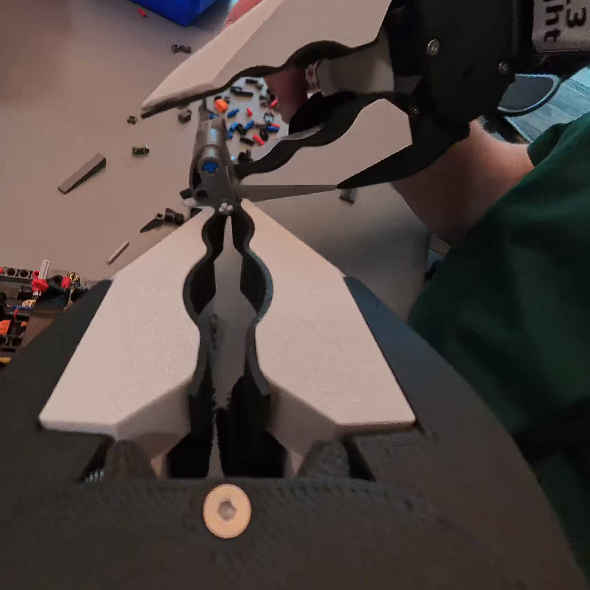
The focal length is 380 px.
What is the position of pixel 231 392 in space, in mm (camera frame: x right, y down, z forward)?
(-46, 63, 264)

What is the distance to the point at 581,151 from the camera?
0.249 meters

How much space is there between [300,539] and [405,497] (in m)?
0.015

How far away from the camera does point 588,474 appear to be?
20.2 centimetres

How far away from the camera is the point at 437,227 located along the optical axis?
343 mm

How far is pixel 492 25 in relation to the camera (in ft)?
0.532

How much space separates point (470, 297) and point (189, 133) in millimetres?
287

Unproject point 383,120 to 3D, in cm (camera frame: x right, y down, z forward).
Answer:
(3.5, -7.3, 15.9)

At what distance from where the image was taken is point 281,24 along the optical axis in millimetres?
122

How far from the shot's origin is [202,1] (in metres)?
0.423

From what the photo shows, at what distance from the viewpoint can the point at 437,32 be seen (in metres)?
0.151

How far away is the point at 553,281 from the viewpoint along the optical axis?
234mm

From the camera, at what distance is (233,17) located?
0.511 feet

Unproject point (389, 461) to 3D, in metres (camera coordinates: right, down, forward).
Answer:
(0.013, 0.024, 0.065)

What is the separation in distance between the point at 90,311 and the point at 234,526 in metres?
0.052
